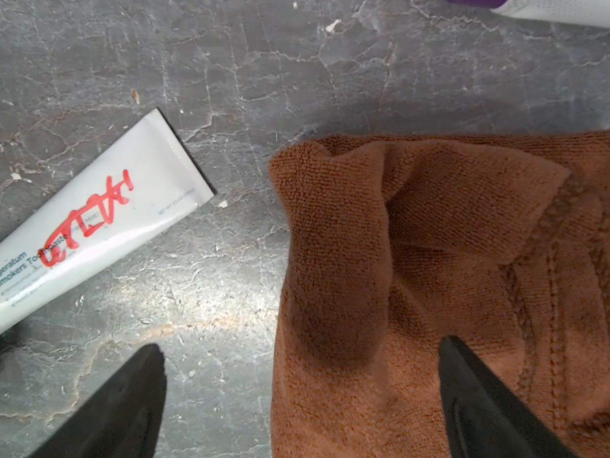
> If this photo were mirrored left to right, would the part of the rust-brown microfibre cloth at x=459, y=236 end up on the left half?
Yes
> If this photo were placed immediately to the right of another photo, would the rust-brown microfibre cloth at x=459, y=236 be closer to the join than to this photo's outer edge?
No
